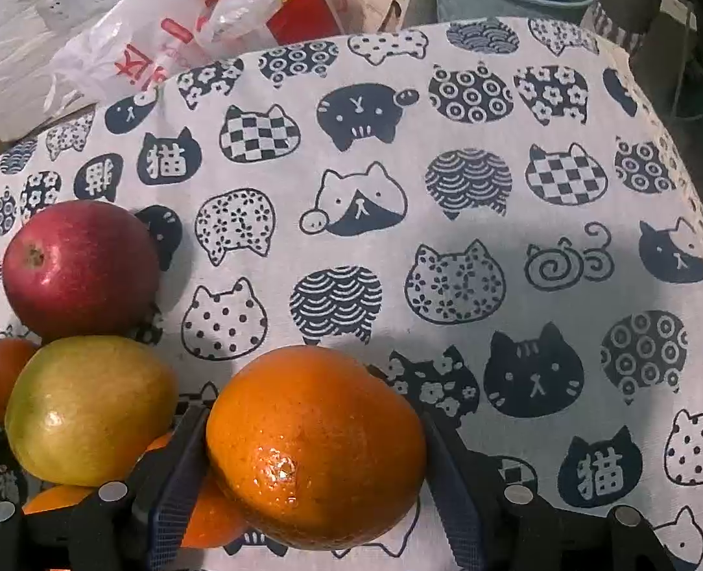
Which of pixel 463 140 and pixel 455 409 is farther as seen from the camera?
pixel 463 140

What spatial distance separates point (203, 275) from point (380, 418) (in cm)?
12.2

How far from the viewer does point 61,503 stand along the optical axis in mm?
107

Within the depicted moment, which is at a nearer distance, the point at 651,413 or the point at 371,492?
the point at 371,492

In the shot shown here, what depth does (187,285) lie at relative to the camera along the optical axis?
0.18m

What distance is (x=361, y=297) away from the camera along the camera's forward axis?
0.545 ft

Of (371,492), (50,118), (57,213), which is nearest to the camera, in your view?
(371,492)

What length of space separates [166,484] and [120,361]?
7.0cm

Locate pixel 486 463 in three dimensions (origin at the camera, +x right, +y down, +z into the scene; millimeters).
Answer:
(33, 42, 85)

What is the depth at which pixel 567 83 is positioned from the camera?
16.7 cm

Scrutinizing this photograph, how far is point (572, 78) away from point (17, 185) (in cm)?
34.0

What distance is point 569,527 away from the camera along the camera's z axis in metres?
0.06

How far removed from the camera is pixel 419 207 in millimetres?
174

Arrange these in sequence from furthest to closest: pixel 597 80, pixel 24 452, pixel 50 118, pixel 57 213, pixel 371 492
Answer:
pixel 50 118 > pixel 597 80 > pixel 57 213 > pixel 24 452 > pixel 371 492

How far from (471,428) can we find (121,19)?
27.34 inches

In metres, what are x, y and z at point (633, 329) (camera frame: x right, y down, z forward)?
(0.115, 0.015, 0.133)

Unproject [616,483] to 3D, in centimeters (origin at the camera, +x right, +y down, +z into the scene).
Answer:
(11.0, 7.6, 12.1)

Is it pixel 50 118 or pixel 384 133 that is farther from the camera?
pixel 50 118

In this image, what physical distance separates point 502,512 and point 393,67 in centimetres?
19.0

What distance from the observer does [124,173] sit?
0.617ft

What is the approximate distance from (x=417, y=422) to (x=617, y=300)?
0.343 ft

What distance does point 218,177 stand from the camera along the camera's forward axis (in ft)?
0.60

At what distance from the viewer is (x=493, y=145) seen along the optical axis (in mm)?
173
